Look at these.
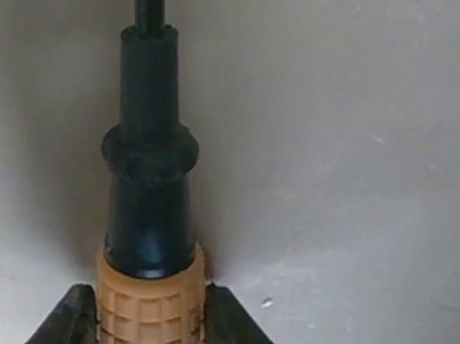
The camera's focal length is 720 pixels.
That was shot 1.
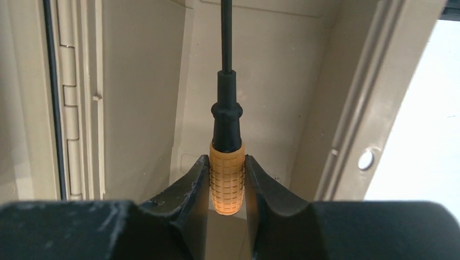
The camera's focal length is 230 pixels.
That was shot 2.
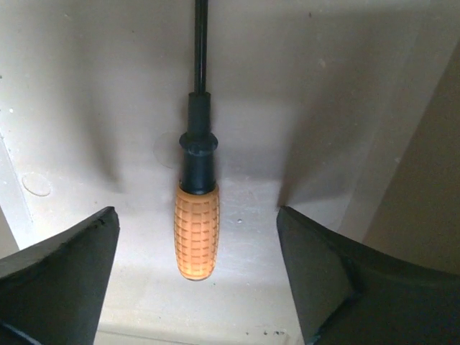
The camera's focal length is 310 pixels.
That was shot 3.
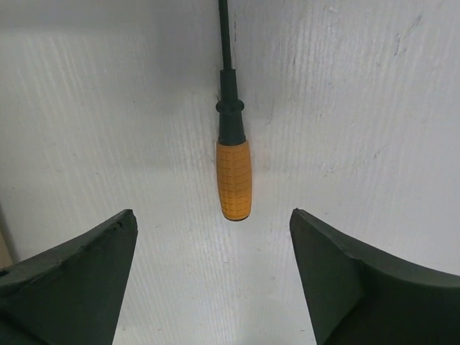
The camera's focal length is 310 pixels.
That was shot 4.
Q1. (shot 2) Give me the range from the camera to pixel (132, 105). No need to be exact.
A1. 25 centimeters

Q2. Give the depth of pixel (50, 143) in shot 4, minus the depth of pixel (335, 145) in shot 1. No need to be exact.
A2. 6 centimeters

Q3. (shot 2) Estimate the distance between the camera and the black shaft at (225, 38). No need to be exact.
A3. 11 centimeters

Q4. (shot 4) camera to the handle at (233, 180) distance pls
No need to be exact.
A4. 19 centimeters

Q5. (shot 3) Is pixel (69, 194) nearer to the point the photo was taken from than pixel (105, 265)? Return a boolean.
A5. false

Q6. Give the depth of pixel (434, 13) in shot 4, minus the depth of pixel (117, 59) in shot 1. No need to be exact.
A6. 3 centimeters

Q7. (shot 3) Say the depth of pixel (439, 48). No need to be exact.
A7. 11 centimeters

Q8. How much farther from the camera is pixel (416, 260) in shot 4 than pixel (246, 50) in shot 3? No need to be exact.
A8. 14 centimeters

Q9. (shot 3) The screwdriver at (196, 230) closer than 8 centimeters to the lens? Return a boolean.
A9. false

